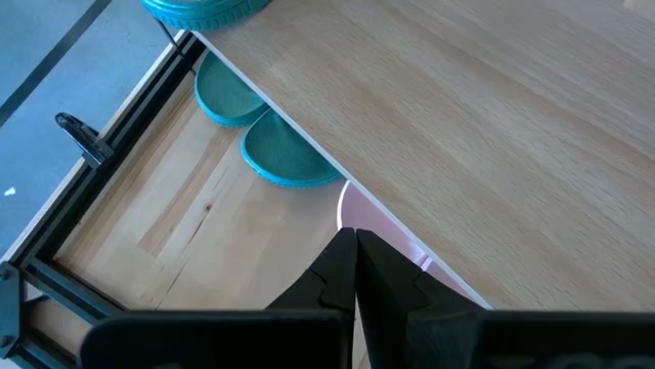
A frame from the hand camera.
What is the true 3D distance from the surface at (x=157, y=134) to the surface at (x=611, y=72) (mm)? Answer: 370 millimeters.
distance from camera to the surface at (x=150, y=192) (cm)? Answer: 32.4 centimeters.
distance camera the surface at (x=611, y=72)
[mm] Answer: 181 millimeters.
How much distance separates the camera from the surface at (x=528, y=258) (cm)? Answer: 15.7 centimeters.
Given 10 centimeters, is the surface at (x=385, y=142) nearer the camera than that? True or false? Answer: False.
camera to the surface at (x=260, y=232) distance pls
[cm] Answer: 30.9 centimeters.
